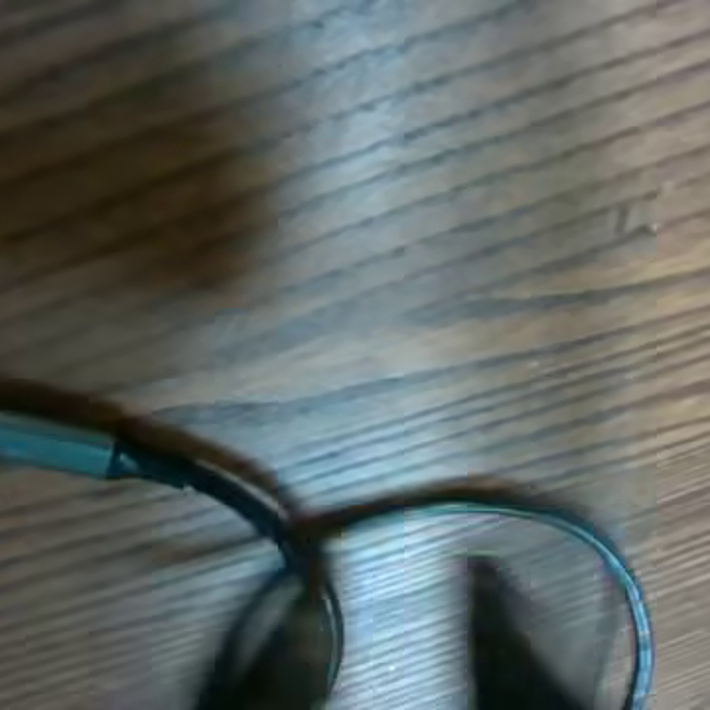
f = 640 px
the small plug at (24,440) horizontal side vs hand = left
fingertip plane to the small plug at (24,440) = 1.2 in
